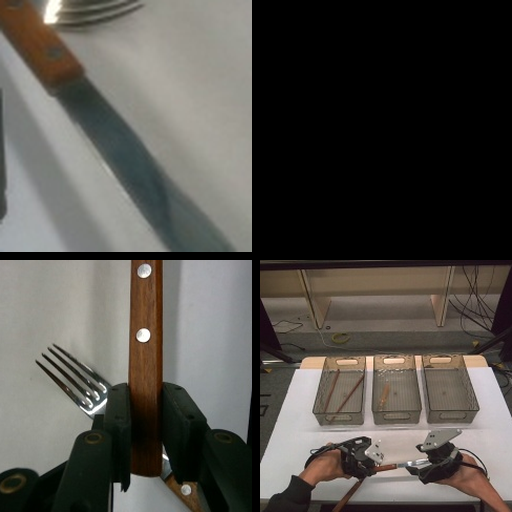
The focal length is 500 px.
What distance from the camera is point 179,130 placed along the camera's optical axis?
20.6 cm

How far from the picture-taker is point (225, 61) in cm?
21.8

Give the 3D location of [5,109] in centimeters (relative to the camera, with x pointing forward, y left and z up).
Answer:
(20.9, 5.0, 0.7)

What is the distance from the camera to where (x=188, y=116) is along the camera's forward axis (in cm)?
20.8

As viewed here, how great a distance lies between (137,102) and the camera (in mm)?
210

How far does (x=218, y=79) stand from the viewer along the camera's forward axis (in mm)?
215

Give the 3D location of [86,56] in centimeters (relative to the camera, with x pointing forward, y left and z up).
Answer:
(21.9, 1.8, 3.1)

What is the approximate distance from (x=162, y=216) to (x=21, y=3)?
91 mm

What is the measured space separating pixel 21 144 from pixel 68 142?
19 millimetres

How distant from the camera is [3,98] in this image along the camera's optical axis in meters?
0.210

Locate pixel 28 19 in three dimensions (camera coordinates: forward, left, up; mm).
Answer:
(169, 33, 37)

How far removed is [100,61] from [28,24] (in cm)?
5.5

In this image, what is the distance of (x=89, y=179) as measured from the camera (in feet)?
0.647

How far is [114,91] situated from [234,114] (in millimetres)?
50

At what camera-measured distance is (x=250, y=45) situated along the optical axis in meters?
0.222

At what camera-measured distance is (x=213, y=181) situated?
0.198 meters
